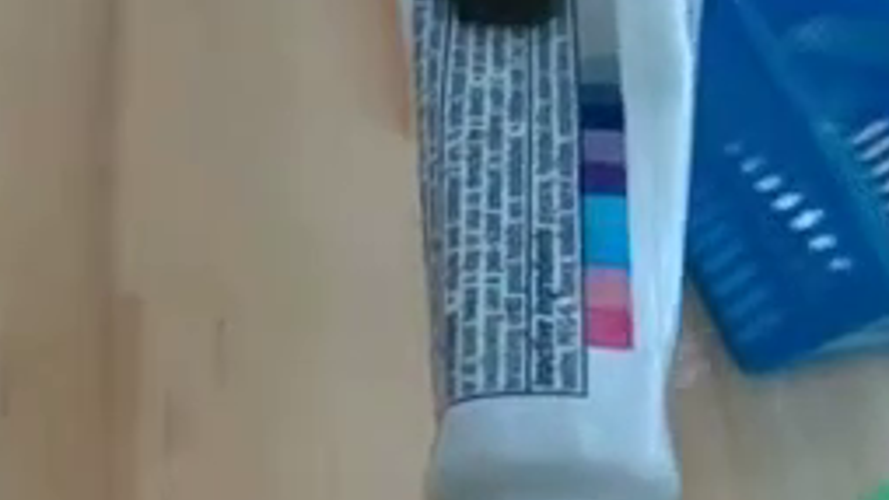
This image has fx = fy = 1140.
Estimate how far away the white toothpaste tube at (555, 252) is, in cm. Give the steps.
True span ≈ 2.4 cm
Edges: (428, 244), (679, 260)
Span in pixels = √((679 - 428)² + (260 - 244)²) = 252 px
Depth = focal length · true span / span in pixels = 1140 · 2.4 / 252 = 10.9 cm
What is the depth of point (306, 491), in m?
0.209
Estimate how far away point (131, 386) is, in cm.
19.9
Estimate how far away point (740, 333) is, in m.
0.306
